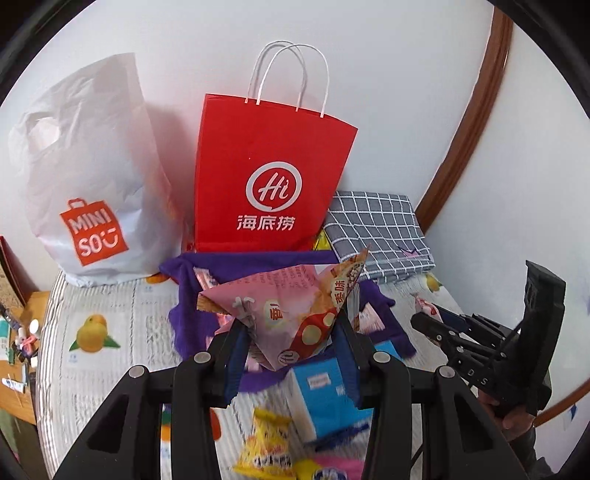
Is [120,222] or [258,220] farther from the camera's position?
[258,220]

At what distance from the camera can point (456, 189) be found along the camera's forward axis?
1.859 ft

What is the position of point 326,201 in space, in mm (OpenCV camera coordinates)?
(61, -95, 377)

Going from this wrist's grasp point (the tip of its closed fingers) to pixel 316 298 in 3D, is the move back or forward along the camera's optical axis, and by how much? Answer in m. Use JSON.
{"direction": "back", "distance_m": 0.027}

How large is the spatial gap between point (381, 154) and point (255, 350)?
53.4 centimetres

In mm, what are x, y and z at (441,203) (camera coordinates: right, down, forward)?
(502, -179, 620)

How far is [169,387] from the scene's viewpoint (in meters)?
0.064

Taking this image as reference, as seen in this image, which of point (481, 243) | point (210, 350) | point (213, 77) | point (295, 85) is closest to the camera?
point (210, 350)

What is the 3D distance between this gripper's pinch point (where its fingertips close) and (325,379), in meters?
0.141

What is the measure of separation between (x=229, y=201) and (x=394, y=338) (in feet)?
1.084

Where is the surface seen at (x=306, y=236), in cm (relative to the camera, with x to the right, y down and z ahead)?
(2.8, -3.8, 41.6)

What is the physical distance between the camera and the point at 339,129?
0.943 feet

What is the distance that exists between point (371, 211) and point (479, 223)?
37.1 cm

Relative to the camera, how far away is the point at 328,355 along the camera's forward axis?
299mm

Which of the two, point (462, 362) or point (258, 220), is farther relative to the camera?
point (258, 220)

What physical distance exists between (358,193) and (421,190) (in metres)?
0.284

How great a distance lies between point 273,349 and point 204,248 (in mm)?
292

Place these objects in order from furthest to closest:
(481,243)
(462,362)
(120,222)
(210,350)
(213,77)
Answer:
1. (481,243)
2. (213,77)
3. (120,222)
4. (462,362)
5. (210,350)

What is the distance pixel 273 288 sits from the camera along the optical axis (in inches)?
4.11

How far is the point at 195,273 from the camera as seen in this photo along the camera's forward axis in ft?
0.988

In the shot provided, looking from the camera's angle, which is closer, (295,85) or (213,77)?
(213,77)

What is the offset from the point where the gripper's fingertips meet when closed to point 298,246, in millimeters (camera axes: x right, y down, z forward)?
(15, -55, 296)

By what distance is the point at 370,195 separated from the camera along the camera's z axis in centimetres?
54.8

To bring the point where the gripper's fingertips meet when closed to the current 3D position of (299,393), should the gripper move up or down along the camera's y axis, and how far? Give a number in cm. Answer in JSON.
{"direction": "down", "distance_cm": 10.8}

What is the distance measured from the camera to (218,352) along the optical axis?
8.1 centimetres

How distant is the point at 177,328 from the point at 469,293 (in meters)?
0.775

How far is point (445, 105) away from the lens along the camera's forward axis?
0.406m
